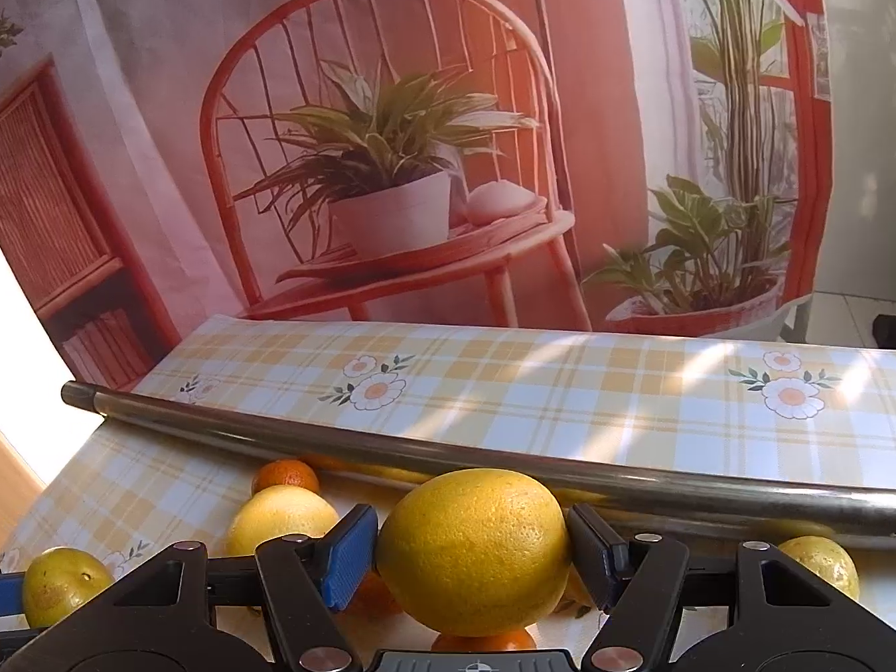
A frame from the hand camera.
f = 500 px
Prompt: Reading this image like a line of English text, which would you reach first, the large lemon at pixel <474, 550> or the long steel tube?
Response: The large lemon

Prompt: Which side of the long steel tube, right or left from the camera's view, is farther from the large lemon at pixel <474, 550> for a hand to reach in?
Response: Right

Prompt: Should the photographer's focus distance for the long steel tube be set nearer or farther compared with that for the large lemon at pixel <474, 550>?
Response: Farther

